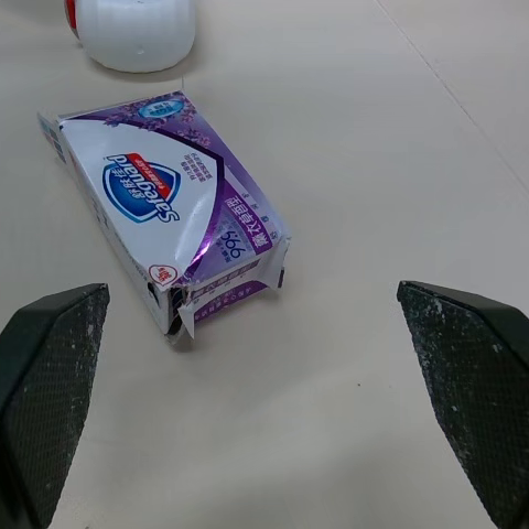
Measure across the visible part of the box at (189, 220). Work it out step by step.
True size ≈ 9.1 cm
Endpoints: (121, 105), (237, 301)
Size in pixels = √((237 − 121)² + (301 − 105)²) = 228 px
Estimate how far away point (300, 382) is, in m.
0.149
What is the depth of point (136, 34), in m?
0.213
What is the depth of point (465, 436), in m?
0.078
